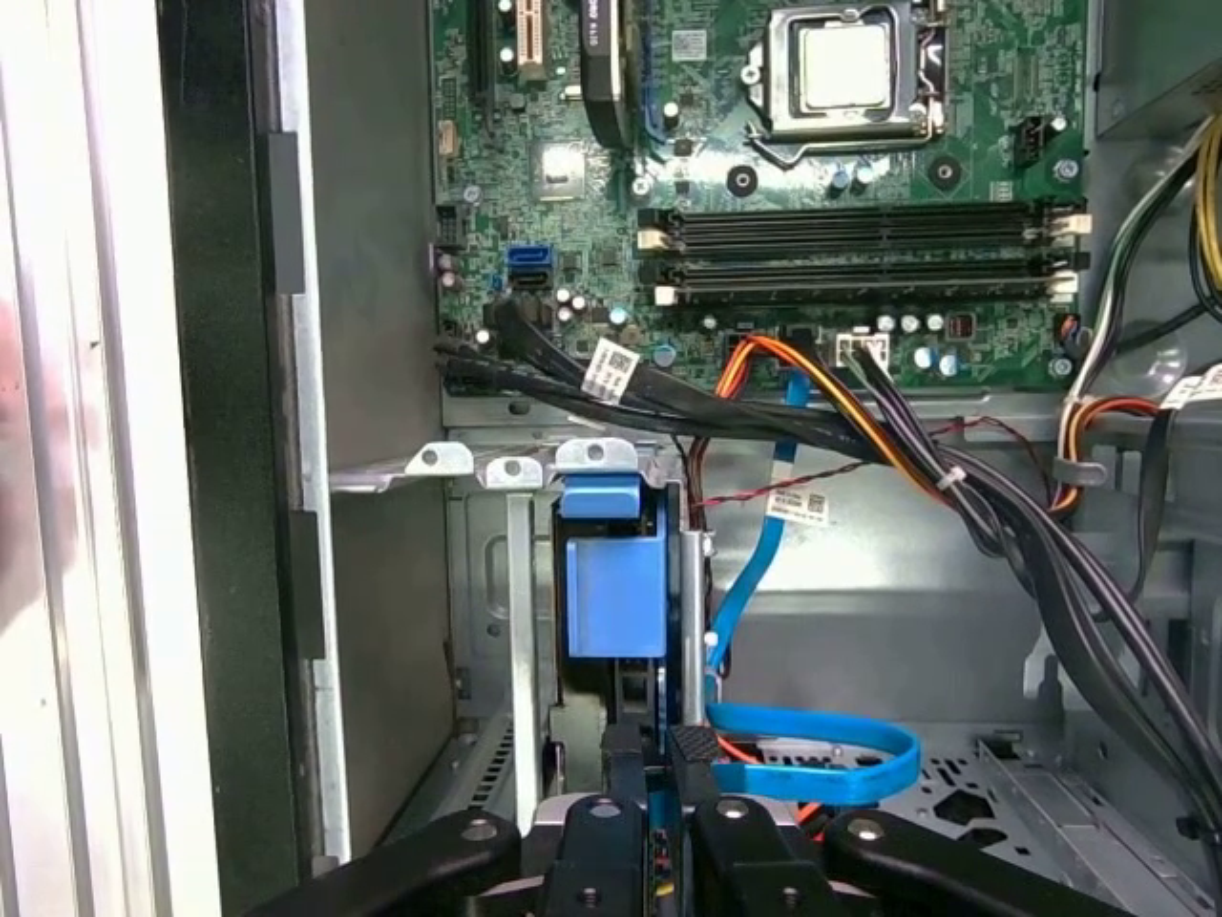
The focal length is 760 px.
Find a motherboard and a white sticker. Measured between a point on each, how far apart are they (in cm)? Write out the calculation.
Motherboard: pixel (694, 172), depth ≈ 29.1 cm
White sticker: pixel (613, 363), depth ≈ 23.0 cm
Offset across the image ≈ 8.8 cm
Depth offset = 29.1 - 23.0 = 6.1 cm
Straight-line distance = √(offset across the image² + depth offset²) = √(8.8² + 6.1²) = 10.7 cm
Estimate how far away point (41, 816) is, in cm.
36.4
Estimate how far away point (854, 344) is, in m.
0.272
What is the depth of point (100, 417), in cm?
34.4
